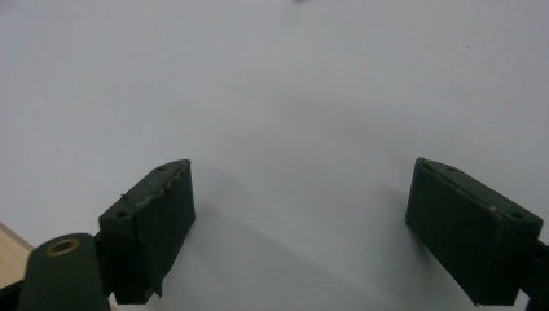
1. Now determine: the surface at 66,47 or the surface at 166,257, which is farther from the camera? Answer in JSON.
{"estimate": "surface at 66,47"}
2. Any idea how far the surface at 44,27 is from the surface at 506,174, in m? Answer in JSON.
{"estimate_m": 0.242}
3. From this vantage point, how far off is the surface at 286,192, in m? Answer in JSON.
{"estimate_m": 0.112}
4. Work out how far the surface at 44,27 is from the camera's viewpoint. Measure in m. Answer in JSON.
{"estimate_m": 0.156}
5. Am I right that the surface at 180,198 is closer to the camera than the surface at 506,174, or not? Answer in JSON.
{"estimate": true}
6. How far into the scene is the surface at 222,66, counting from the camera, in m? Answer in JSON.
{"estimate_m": 0.140}
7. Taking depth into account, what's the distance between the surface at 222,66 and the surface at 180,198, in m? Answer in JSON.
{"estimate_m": 0.080}
